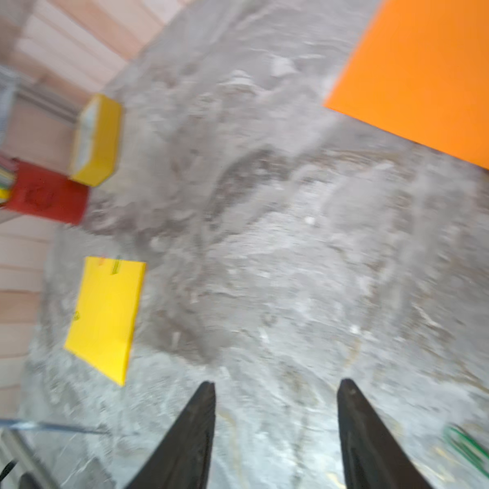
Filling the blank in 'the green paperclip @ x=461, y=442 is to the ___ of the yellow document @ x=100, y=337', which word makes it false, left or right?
Left
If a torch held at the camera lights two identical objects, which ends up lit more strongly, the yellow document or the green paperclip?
The green paperclip
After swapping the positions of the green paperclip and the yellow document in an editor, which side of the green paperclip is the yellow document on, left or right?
Right
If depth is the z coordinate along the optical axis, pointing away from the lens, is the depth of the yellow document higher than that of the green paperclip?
Yes
